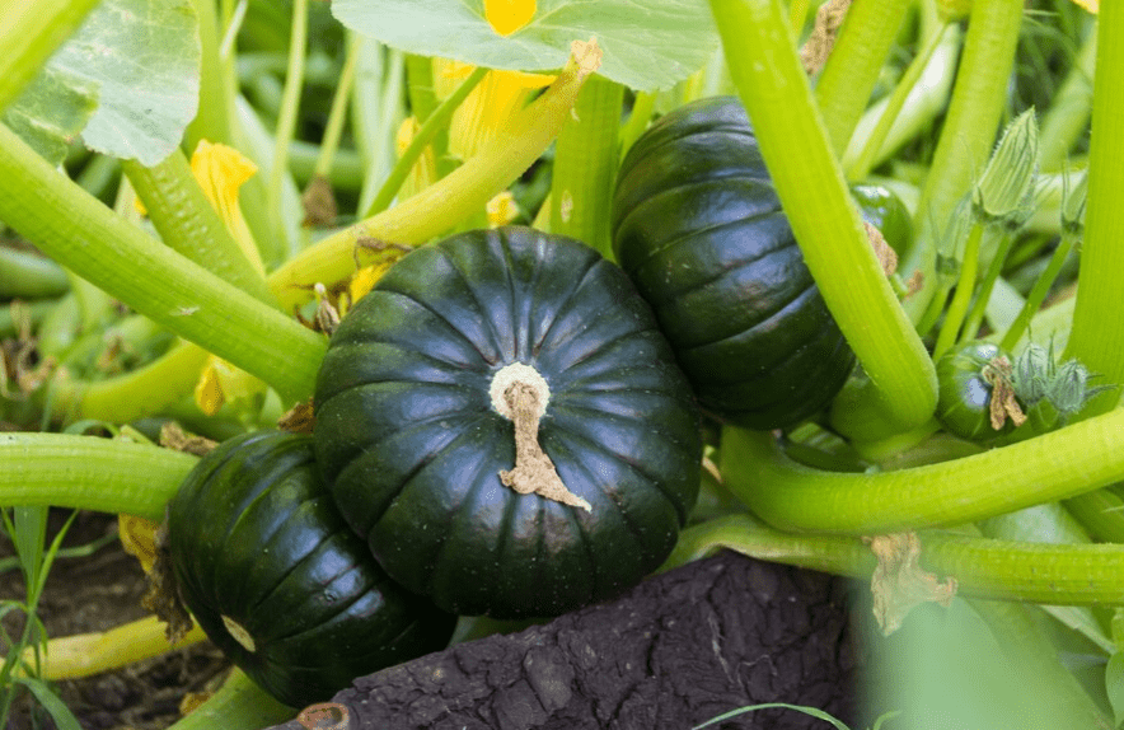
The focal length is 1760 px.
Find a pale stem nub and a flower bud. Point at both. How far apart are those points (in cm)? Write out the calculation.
Pale stem nub: pixel (525, 417), depth: about 72.1 cm
Flower bud: pixel (1008, 176), depth: about 77.6 cm
Gap across the image: about 23.6 cm
Depth gap = 77.6 - 72.1 = 5.5 cm
Distance = sqrt(gap across the image^2 + depth gap^2) = sqrt(23.6^2 + 5.5^2) = 24.2 cm
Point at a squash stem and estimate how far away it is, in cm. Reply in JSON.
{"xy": [445, 191], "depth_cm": 81.8}
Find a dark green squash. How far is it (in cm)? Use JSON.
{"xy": [460, 434], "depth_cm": 73.4}
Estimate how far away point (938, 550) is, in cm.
76.7
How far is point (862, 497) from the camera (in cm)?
76.6
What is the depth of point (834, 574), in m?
0.806
